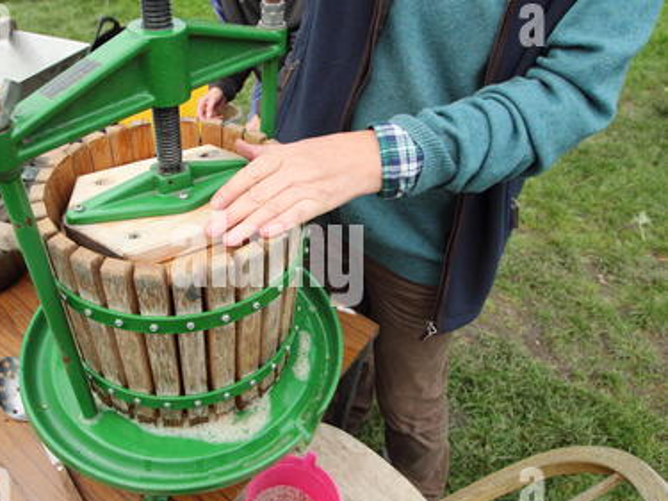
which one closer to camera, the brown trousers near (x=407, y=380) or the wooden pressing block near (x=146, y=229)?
The wooden pressing block
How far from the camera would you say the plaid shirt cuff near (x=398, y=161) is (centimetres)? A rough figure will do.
86 cm
